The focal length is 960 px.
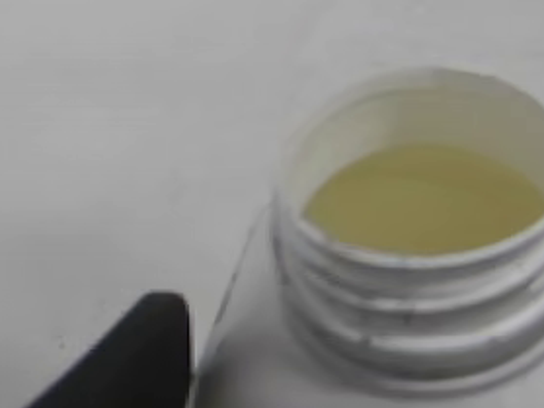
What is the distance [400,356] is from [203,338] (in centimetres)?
14.5

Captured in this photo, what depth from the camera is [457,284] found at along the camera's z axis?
9.2 cm

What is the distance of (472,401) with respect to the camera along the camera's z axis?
99 millimetres

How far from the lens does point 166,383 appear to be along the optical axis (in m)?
0.11

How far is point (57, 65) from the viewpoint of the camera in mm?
334

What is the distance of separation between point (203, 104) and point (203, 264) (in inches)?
2.78

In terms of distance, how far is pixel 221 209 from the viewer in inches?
10.73

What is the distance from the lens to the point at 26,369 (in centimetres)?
23.9

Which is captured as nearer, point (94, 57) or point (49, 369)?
point (49, 369)

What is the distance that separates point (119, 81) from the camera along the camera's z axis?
0.32 meters

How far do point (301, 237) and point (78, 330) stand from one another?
160 millimetres

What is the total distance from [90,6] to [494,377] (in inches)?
11.54

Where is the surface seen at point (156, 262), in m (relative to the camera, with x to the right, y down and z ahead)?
(-0.029, 0.015, 0.260)

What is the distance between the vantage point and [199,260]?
259 millimetres

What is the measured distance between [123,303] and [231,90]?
0.295ft

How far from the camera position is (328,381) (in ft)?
0.34

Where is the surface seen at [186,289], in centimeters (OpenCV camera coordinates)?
(-2.1, 2.1, 25.2)

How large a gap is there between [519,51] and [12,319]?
17.6cm

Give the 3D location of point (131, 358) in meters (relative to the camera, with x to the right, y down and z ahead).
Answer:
(-0.014, 0.016, 0.105)
